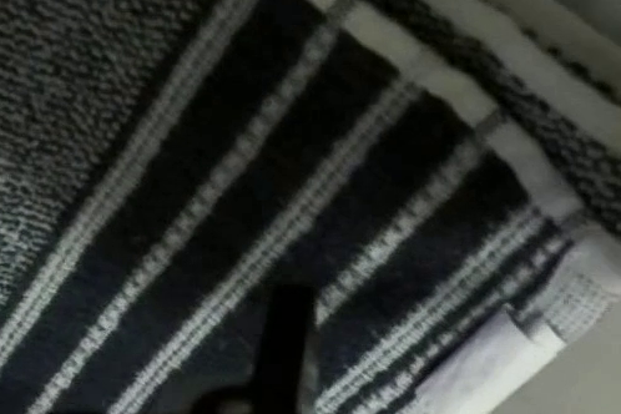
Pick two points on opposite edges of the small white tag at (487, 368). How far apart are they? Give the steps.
Actual size: about 1.6 cm
Opposite edges: (464, 341), (509, 394)
Apparent size = sqrt((509 - 464)^2 + (394 - 341)^2) = 70 px
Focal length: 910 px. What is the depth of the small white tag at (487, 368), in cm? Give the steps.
Depth = focal length * actual size / apparent size = 910 * 1.6 / 70 = 20.8 cm
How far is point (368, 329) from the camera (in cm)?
22.3
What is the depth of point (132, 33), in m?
0.201
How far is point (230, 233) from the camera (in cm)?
22.2
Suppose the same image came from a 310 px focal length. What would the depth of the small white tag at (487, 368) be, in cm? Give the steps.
Depth = focal length * actual size / apparent size = 310 * 1.6 / 70 = 7.1 cm
